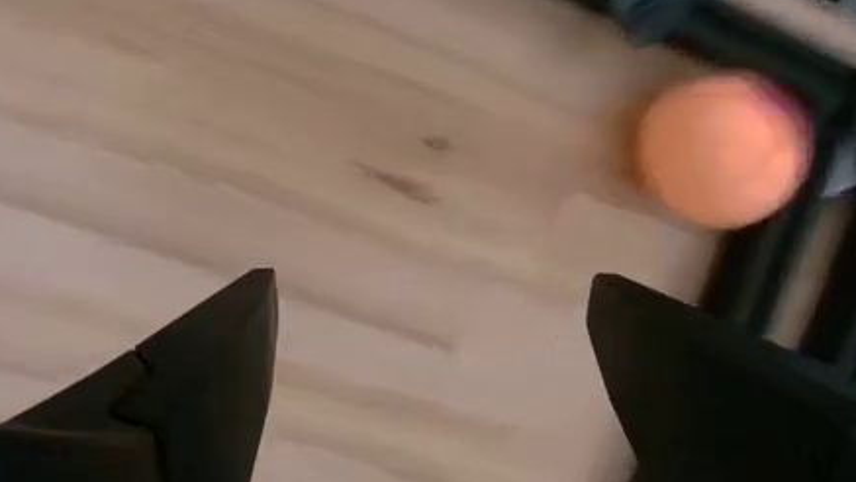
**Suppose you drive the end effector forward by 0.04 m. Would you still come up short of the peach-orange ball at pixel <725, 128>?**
yes

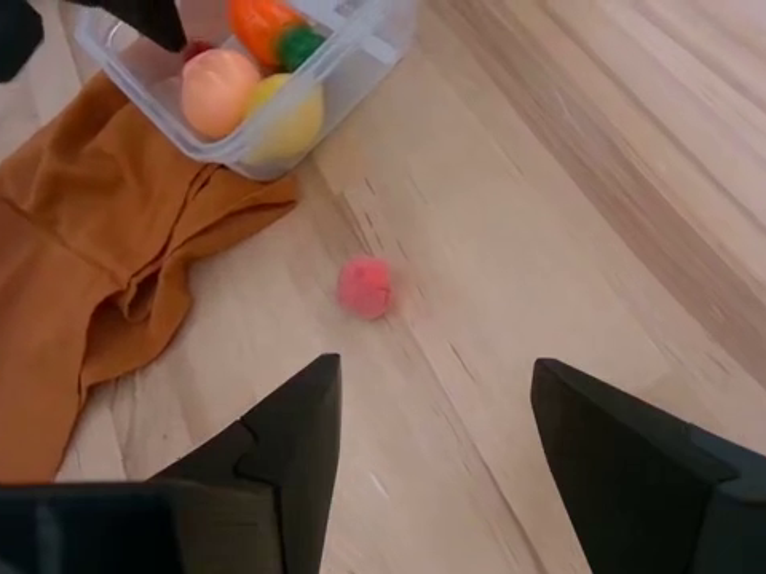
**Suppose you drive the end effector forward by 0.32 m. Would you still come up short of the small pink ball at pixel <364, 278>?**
no

